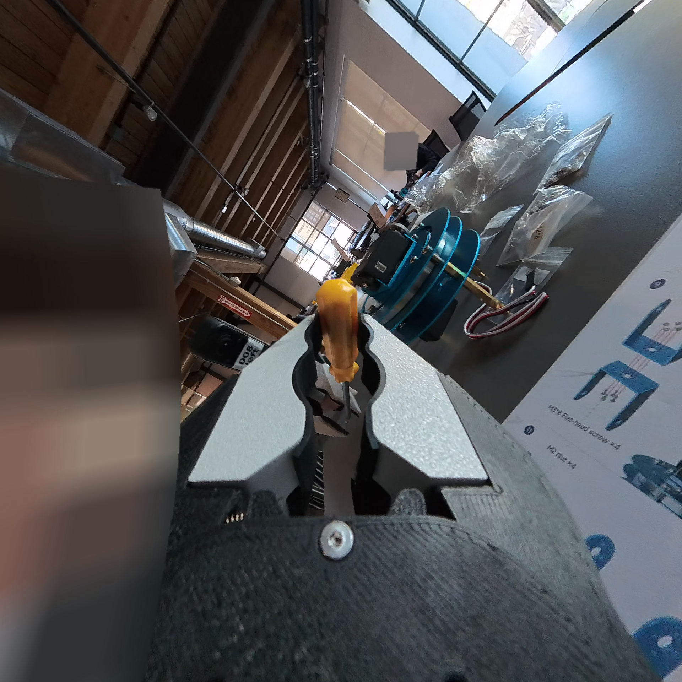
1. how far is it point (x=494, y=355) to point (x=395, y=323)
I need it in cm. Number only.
7.0
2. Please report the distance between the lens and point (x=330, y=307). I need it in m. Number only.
0.122
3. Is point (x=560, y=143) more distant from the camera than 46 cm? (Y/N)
N
